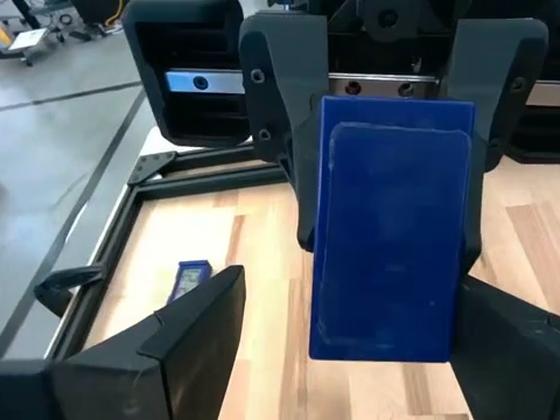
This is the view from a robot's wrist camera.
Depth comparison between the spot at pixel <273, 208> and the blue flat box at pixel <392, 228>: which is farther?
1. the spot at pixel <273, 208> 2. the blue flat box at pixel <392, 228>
1.

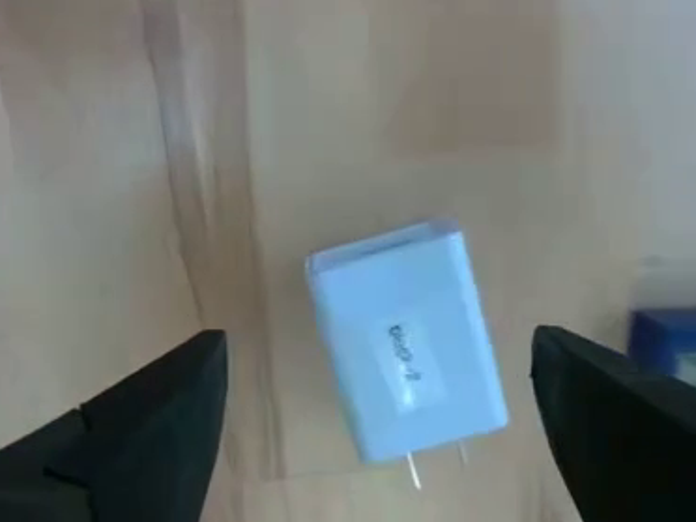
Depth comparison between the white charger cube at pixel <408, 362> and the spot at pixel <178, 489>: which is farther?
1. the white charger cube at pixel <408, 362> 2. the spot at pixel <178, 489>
1.

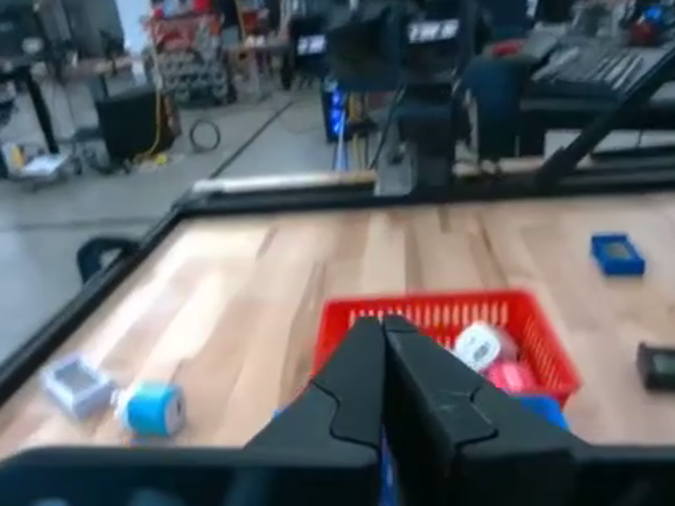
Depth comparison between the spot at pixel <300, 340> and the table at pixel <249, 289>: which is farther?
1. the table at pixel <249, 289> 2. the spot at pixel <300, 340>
1.

